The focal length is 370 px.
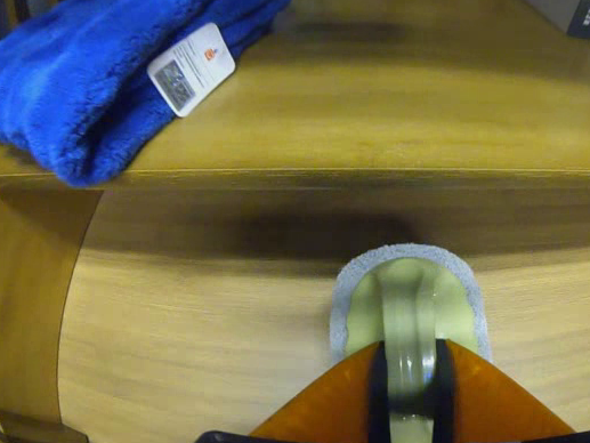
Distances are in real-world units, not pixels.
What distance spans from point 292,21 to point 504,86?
0.173 m

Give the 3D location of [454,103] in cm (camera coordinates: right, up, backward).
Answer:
(7.8, 7.0, -16.8)

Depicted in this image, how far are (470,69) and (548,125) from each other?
0.219 feet

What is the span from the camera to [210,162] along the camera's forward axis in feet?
0.529

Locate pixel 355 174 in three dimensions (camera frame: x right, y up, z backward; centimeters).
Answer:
(2.4, 2.2, -14.9)

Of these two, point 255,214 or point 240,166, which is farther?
point 255,214

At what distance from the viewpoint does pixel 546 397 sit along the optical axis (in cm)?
18.3

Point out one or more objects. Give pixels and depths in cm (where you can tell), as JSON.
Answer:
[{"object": "blue towel", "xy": [108, 59]}, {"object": "drawer", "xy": [190, 312], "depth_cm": 25.5}, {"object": "pale green brush", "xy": [409, 306]}, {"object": "countertop", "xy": [417, 106], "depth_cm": 16.9}]

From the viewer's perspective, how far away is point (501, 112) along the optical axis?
0.527 ft

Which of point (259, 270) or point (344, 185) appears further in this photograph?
point (259, 270)

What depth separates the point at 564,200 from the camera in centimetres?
25.7

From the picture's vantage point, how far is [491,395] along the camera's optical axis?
8.6cm

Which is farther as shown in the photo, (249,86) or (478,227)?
(478,227)

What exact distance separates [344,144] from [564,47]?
228 millimetres

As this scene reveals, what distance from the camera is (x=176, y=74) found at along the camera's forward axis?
0.551 ft

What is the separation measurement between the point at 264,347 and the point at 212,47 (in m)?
0.206

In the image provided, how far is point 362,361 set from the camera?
4.85 inches

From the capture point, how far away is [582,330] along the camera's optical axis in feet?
0.657
